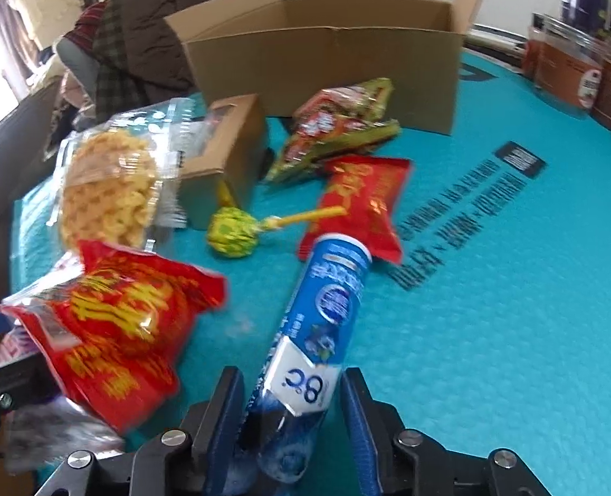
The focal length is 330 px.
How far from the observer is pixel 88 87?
23.34 inches

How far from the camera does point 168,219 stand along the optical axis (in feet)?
0.570

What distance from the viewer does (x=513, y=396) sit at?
0.355 feet

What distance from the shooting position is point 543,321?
127 millimetres

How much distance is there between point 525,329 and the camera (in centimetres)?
12.7

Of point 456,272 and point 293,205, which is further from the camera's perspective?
point 293,205

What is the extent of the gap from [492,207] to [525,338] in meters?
0.087

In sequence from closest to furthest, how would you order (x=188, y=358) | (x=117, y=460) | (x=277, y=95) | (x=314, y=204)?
(x=117, y=460) → (x=188, y=358) → (x=314, y=204) → (x=277, y=95)

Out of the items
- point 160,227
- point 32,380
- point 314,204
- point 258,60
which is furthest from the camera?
point 258,60

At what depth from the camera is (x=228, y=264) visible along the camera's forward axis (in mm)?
175

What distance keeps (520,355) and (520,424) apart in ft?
0.105

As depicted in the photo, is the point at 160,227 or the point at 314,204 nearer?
the point at 160,227

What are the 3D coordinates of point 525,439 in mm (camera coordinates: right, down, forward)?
(94, 76, 95)

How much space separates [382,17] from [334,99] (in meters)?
0.276

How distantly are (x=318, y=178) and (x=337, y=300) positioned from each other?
11.2cm

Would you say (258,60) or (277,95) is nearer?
(258,60)

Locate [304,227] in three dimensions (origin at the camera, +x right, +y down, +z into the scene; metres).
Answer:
(0.000, -0.012, 0.185)

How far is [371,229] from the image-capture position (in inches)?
5.92

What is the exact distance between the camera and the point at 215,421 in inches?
2.98

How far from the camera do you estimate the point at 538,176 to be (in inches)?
7.64

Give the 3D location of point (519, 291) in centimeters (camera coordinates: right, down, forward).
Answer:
(11.0, 1.9, 14.0)

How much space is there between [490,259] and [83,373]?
7.92 inches

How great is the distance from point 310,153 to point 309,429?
0.150 m
